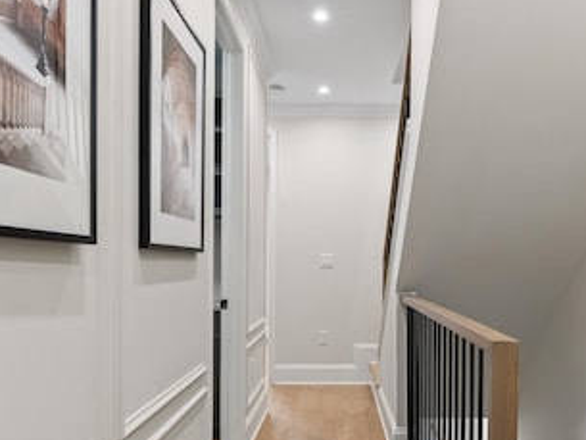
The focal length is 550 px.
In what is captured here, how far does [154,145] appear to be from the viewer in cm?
160

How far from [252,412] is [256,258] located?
0.96 meters

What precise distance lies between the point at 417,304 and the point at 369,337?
7.97ft

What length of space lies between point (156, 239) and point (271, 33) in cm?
239

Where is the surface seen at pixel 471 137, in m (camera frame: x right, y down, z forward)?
(0.75, -0.34, 2.28)

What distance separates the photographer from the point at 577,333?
2.84 m

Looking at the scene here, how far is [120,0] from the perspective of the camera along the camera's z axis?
4.75 ft

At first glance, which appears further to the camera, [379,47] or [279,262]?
[279,262]

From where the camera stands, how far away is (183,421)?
6.15 feet

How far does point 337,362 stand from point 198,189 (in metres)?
3.23

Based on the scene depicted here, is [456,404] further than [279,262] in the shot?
No

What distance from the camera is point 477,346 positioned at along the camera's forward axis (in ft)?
4.88

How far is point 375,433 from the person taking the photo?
342 centimetres

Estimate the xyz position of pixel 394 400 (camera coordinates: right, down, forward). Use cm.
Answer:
(59, 103, 304)

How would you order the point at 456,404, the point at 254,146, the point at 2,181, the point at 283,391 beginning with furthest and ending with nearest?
the point at 283,391, the point at 254,146, the point at 456,404, the point at 2,181

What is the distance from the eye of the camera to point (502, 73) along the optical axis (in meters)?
2.05

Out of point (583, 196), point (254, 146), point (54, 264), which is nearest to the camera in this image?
point (54, 264)

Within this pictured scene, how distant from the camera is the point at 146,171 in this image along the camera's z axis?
60.5 inches

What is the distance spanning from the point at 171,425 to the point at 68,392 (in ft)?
2.20

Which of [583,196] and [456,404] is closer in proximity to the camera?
[456,404]

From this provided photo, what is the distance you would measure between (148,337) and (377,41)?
2729 millimetres

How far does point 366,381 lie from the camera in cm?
486

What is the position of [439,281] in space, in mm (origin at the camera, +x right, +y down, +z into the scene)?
(833, 353, 3057)
